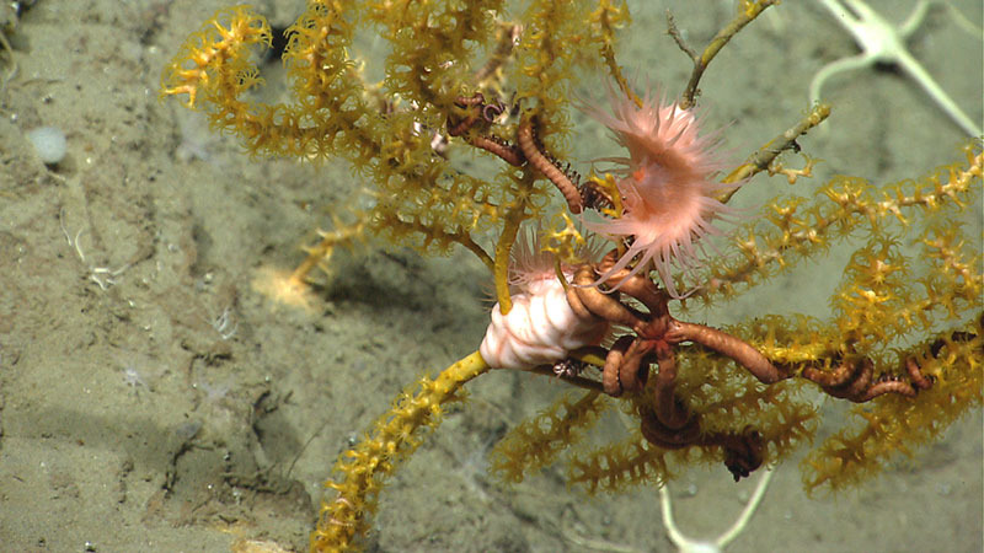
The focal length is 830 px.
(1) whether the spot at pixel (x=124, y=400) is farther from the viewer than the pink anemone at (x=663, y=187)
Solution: Yes.
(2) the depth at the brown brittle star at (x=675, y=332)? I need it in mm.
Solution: The brown brittle star at (x=675, y=332) sits about 255 mm away.
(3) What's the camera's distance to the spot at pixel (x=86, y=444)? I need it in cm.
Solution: About 30.8 cm.
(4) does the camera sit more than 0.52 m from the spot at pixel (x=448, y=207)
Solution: No.
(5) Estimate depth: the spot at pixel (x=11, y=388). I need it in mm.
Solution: 306 mm from the camera.
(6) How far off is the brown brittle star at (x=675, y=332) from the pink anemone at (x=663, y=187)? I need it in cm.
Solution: Just about 4.6 cm.
